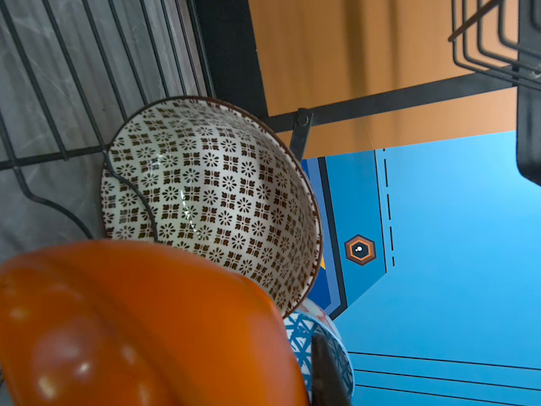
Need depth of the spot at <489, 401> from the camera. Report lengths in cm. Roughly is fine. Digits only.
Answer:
40
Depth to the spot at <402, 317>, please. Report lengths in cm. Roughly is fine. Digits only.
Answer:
40
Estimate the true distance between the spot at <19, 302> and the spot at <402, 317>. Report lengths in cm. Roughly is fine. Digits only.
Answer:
44
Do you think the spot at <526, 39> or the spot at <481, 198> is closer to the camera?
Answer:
spot at <526, 39>
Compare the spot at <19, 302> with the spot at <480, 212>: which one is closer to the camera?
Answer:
spot at <19, 302>
